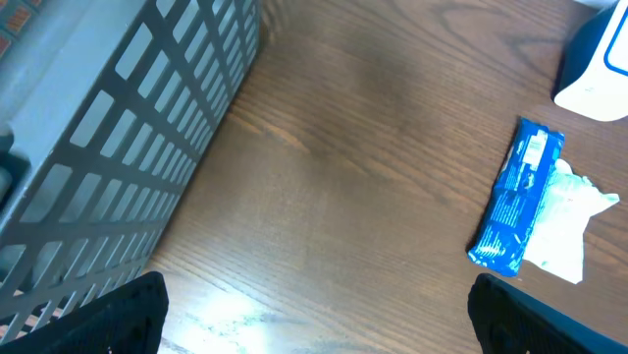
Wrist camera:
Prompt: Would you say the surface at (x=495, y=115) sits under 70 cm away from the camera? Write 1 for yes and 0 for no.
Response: 1

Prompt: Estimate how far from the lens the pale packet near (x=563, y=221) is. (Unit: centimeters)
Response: about 37.3 cm

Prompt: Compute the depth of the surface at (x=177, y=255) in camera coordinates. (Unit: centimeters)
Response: about 34.9 cm

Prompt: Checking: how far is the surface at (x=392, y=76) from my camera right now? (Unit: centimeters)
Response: about 40.6 cm

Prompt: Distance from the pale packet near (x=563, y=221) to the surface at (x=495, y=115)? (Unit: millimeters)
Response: about 151 mm

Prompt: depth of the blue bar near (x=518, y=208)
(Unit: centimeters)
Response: about 36.7 cm

